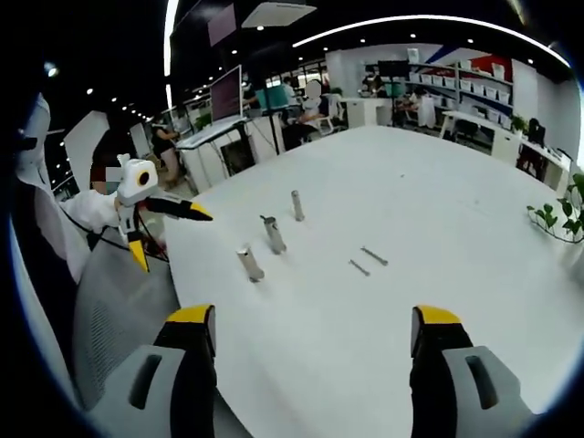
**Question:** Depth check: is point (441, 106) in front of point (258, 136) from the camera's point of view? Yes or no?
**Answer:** no

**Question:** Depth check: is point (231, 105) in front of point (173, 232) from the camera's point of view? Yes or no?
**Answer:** no

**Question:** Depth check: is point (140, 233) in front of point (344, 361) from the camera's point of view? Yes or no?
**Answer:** no

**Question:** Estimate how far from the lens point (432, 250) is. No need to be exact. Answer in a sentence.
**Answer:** The picture puts point (432, 250) at a depth of 11 inches.

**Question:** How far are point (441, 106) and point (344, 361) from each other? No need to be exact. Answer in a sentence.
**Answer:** The real-world distance between point (441, 106) and point (344, 361) is approximately 215 inches.

